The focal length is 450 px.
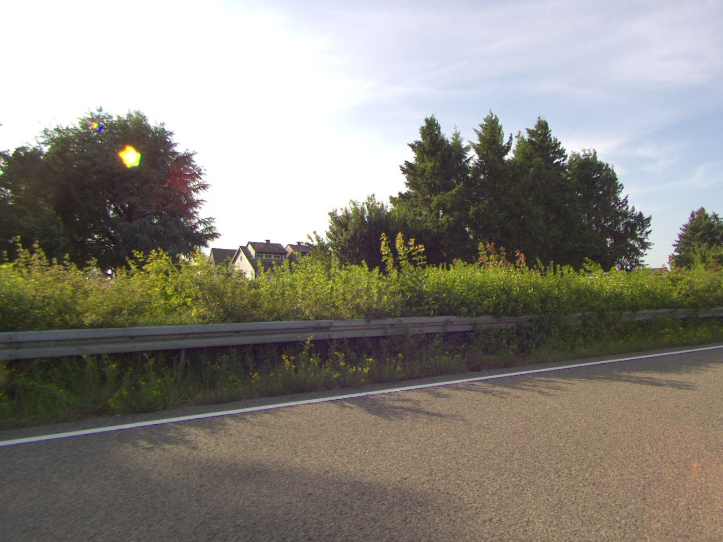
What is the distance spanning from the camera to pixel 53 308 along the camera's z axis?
18.2ft

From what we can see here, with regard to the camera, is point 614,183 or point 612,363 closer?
point 612,363

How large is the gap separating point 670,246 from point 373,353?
2956 inches

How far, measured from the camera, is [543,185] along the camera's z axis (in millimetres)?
39555

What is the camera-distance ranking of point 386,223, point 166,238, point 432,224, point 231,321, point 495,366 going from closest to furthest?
point 231,321 < point 495,366 < point 166,238 < point 386,223 < point 432,224

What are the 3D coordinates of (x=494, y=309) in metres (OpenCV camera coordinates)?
(2.55, 0.71, 8.67)

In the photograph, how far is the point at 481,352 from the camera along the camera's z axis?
8008 millimetres

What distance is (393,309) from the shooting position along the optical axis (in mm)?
7463

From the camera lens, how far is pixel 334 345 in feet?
23.6

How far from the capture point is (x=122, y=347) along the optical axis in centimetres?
551

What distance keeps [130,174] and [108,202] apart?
6537mm

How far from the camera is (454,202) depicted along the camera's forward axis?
3247 cm

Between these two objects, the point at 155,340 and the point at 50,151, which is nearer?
the point at 155,340

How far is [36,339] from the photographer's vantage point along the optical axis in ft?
16.6

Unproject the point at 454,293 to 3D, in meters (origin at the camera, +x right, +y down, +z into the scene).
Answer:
(1.75, 0.42, 8.49)

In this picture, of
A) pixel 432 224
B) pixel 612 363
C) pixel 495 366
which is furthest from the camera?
pixel 432 224

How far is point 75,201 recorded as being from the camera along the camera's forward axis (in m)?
21.6

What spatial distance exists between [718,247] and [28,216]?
6854 centimetres

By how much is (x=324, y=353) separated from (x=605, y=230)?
46.1 metres

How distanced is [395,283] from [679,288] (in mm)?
8816

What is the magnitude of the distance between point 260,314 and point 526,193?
37.6 m

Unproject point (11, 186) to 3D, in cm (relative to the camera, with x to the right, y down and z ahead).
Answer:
(-1718, -398, 2170)
